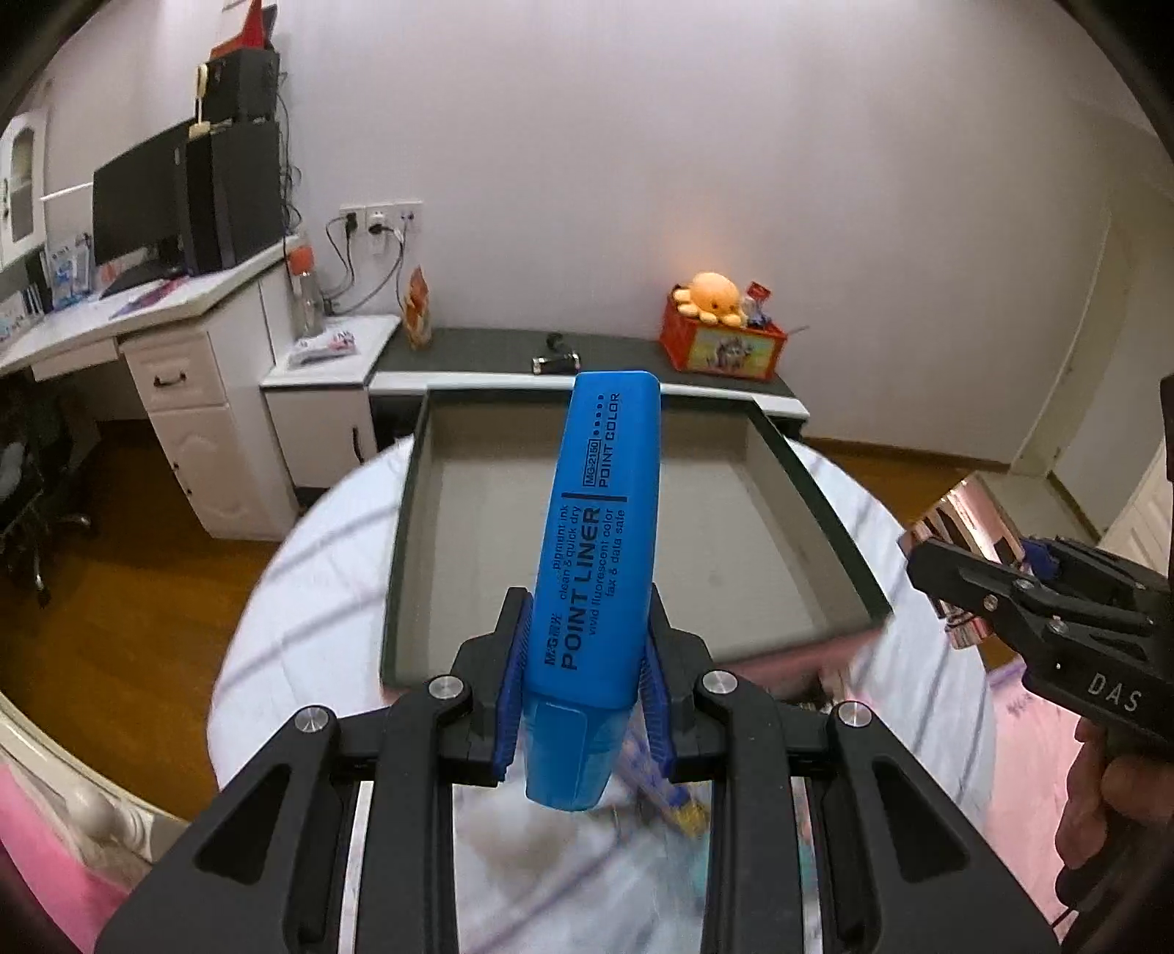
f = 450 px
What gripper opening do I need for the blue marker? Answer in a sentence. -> It's about 2.6 cm across.
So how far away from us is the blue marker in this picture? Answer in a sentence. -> The depth is 9.8 cm.
